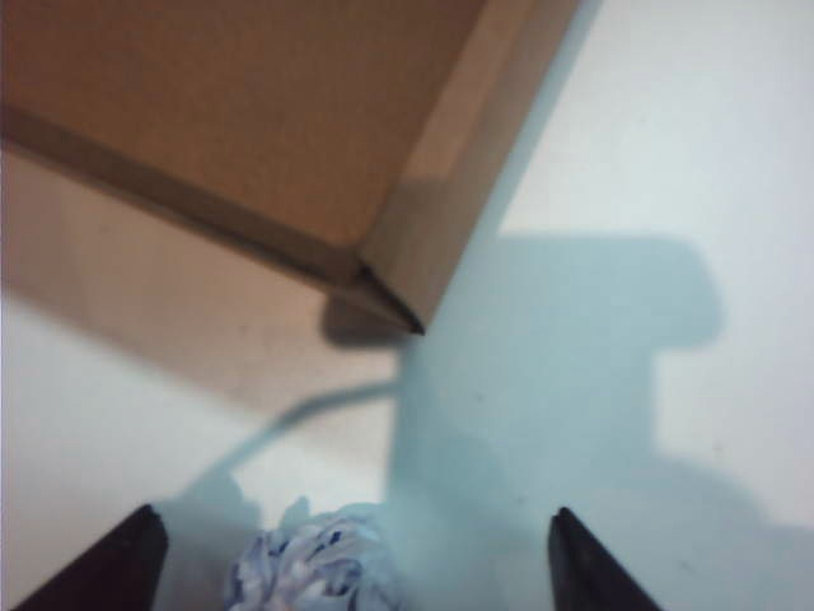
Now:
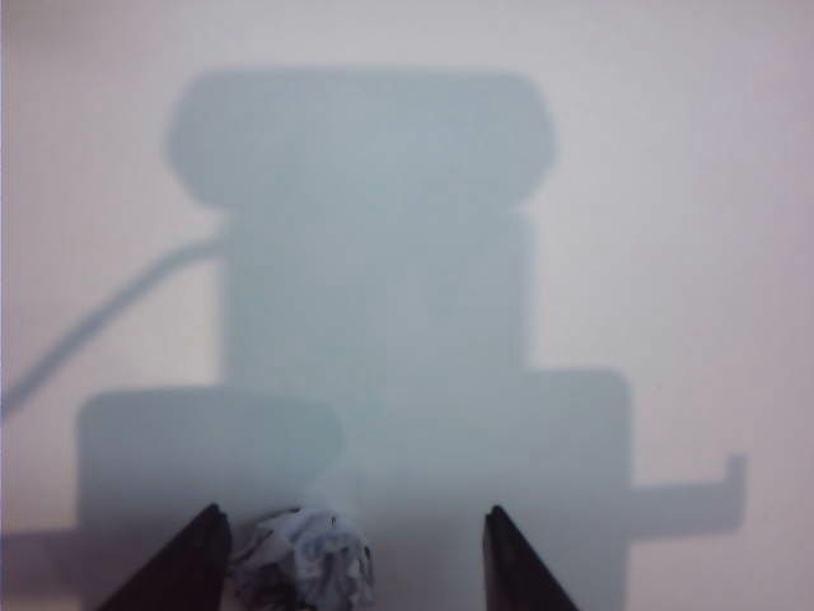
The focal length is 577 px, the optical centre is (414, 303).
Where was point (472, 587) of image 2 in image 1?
out of view
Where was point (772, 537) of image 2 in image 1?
out of view
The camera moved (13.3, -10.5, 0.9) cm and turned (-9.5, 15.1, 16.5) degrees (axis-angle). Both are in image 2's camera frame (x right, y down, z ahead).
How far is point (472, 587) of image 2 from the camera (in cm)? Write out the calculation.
Match in image 1: out of view, so can't triangulate
Estimated depth ≈ 13.7 cm
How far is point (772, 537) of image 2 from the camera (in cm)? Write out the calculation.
Match in image 1: out of view, so can't triangulate
Estimated depth ≈ 14.8 cm
